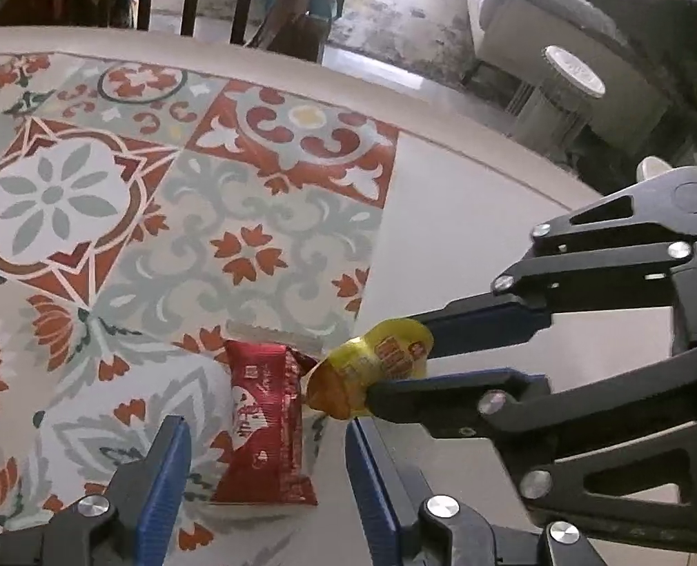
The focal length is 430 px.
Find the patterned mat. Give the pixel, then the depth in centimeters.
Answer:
[81, 210], 15.6 centimeters

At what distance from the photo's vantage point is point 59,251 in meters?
0.14

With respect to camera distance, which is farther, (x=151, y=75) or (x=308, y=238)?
(x=151, y=75)

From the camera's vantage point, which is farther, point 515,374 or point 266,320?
point 266,320

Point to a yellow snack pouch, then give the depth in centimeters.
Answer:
(364, 372), 13.5 centimeters

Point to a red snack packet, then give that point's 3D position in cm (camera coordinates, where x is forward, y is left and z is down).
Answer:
(268, 427), at (12.1, 2.3, 4.4)

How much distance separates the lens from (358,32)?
1.55m

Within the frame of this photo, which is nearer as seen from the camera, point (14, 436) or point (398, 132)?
point (14, 436)

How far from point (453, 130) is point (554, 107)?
87.7 centimetres

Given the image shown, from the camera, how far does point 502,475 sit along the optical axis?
0.15 meters

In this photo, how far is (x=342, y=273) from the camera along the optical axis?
0.17 metres

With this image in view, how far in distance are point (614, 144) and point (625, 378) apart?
6.176ft

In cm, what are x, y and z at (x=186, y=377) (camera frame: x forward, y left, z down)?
(13.8, 5.6, 3.3)

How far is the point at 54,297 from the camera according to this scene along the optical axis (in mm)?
136

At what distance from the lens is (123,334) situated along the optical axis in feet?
0.46

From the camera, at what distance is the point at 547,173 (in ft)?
0.80

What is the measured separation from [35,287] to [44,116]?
10.9 centimetres

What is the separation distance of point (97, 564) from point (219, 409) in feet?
0.28

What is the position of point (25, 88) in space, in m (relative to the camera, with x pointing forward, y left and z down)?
(0.181, 0.185, -0.126)

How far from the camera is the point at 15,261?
138mm
